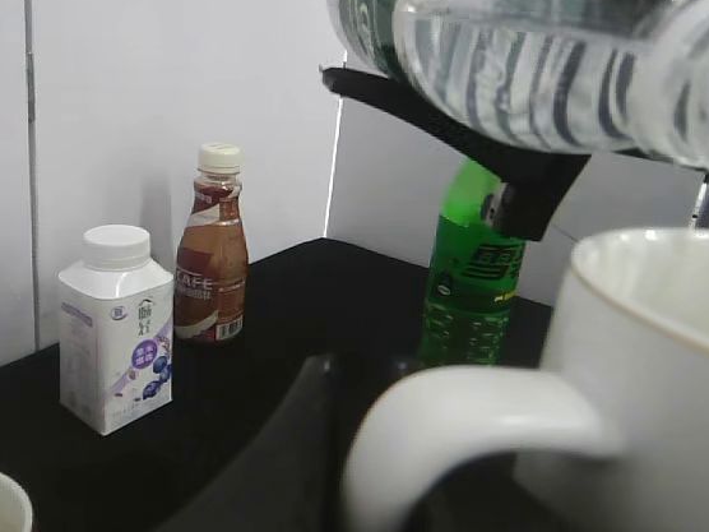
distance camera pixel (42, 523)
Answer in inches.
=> Pixel (42, 523) sits about 13.2in away.
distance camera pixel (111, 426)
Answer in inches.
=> Pixel (111, 426) sits about 16.1in away.
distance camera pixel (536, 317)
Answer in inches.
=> Pixel (536, 317) sits about 26.9in away.
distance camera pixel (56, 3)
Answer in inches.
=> Pixel (56, 3) sits about 16.7in away.
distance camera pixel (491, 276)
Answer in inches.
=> Pixel (491, 276) sits about 16.8in away.
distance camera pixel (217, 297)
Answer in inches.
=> Pixel (217, 297) sits about 20.2in away.
